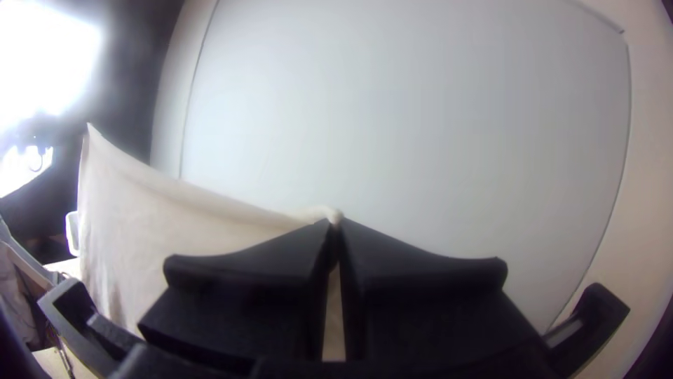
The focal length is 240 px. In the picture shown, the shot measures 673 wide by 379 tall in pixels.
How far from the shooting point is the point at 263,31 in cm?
84.6

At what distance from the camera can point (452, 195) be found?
1.907 feet

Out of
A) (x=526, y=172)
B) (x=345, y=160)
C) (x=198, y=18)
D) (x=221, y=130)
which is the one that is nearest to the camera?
(x=526, y=172)

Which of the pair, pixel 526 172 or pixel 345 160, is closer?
pixel 526 172

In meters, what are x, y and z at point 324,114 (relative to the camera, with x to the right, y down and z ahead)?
(-0.040, -0.145, 0.735)

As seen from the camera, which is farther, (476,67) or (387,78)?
(387,78)

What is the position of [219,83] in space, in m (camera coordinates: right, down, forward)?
(-0.537, -0.356, 0.970)

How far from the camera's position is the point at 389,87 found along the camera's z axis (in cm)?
64.2

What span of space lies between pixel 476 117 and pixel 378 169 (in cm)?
30.7

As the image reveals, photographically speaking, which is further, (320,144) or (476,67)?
(320,144)

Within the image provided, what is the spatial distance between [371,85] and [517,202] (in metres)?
0.529

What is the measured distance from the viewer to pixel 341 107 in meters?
0.710

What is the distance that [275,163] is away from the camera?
0.826m

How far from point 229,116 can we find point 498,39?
1.011 metres

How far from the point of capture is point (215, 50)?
0.993 meters

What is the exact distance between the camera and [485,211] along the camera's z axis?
544mm

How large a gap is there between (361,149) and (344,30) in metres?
0.386

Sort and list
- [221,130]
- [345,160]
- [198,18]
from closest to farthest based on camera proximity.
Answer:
1. [345,160]
2. [221,130]
3. [198,18]

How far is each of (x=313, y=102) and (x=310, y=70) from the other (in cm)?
11.3

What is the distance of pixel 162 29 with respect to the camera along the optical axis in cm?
118.9

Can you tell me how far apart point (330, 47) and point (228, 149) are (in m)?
0.583

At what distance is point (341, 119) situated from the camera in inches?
27.95

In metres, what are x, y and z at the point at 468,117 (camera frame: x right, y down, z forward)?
(0.340, -0.112, 0.550)
